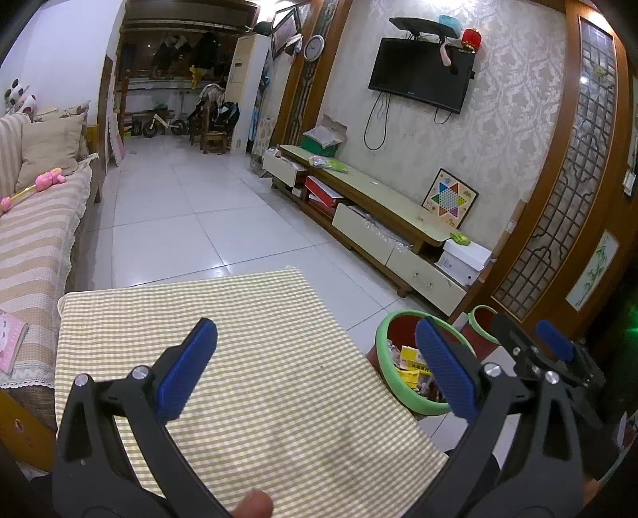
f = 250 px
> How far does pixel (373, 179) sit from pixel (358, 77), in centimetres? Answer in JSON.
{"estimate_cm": 92.4}
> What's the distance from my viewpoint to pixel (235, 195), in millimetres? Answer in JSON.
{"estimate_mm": 1914}
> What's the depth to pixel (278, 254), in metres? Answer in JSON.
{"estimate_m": 1.405}
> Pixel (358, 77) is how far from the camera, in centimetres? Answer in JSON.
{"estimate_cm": 166.9}
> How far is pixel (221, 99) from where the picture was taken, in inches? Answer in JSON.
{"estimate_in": 105.9}
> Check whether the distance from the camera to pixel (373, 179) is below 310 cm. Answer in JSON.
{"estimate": true}
